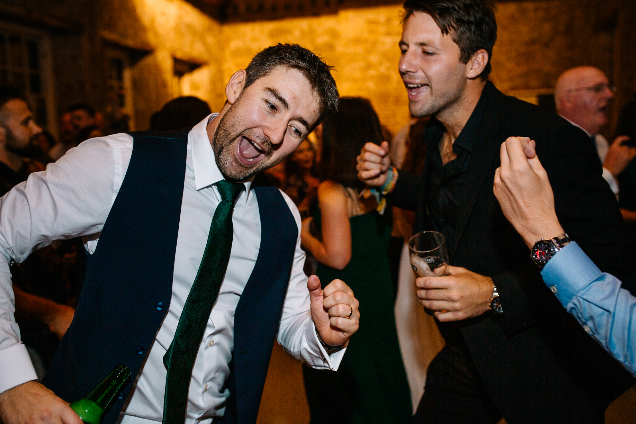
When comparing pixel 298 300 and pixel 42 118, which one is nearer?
pixel 298 300

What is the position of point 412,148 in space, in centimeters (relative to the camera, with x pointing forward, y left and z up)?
(298, -63, 43)

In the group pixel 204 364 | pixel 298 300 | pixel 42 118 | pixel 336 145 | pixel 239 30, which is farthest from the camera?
pixel 239 30

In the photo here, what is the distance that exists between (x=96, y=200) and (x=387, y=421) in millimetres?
1875

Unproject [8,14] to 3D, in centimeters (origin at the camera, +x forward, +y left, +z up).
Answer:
(509, 355, 227)

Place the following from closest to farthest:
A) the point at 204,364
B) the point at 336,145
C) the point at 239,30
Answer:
1. the point at 204,364
2. the point at 336,145
3. the point at 239,30

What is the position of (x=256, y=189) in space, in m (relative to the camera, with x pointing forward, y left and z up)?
(1.52, 0.21, 0.08)

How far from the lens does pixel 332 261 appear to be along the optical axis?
2.27 metres

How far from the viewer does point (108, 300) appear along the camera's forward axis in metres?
1.17

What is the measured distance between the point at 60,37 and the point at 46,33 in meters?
0.17

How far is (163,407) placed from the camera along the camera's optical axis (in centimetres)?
124

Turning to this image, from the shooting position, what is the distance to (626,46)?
589 centimetres

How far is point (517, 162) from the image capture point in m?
1.03

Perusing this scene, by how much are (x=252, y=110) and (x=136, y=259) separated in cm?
55

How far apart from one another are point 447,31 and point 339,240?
107 centimetres

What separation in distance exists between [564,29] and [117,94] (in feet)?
26.8

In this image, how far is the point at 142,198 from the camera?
1223 millimetres

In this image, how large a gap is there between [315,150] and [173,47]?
5.52m

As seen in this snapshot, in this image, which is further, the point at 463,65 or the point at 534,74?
the point at 534,74

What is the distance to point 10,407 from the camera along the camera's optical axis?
0.95 metres

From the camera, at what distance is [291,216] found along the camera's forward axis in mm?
1518

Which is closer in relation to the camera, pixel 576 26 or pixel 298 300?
pixel 298 300

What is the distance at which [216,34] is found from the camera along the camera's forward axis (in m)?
9.75
